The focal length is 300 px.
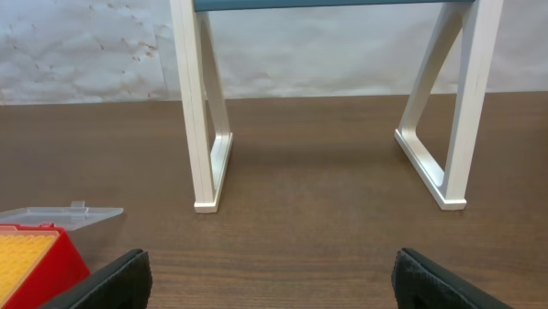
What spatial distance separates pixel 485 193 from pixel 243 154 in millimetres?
320

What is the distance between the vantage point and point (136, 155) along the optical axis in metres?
0.459

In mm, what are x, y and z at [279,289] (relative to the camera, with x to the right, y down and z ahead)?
(5, 123, 272)

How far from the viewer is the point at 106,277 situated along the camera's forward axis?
0.076m

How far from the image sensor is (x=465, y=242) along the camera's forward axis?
12.13 inches

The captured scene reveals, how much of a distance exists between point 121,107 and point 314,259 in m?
0.509

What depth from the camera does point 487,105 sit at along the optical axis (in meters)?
0.560

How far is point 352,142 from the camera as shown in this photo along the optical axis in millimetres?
473

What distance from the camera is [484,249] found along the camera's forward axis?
0.300 m

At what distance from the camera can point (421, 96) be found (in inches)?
15.70

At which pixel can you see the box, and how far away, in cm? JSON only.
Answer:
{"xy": [20, 268], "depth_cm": 23.0}

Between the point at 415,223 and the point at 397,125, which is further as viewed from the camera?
the point at 397,125

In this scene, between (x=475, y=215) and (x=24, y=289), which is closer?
(x=24, y=289)

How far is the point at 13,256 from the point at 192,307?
0.151m

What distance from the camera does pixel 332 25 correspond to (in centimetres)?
55.3

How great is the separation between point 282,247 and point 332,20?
42.6 centimetres

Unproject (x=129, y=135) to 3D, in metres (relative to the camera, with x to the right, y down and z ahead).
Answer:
(-0.246, -0.032, 0.511)
